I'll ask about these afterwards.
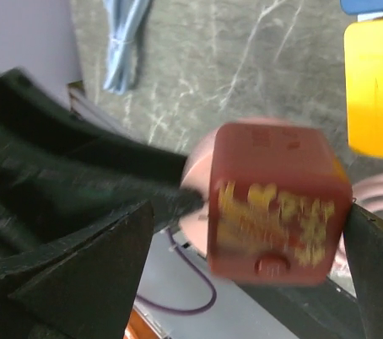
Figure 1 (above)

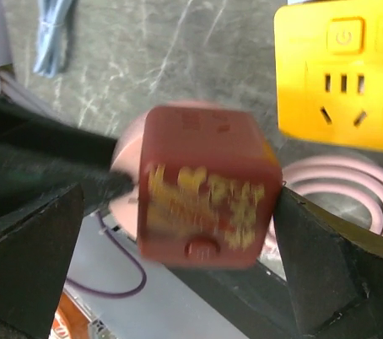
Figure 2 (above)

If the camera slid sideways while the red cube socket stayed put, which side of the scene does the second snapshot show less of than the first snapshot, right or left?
Left

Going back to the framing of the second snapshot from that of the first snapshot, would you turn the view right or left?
Right

